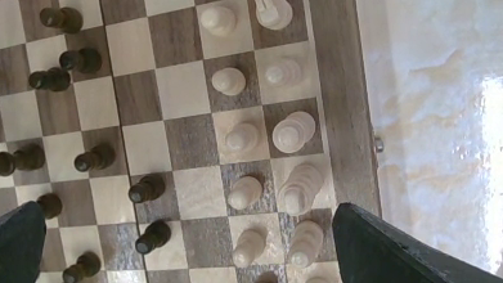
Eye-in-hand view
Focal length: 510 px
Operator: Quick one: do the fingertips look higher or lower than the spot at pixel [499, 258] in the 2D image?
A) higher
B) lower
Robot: A
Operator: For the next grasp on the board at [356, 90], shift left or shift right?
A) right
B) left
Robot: A
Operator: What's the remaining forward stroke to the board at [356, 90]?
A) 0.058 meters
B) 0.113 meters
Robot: B
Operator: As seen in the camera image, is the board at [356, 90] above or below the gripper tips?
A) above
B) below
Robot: A
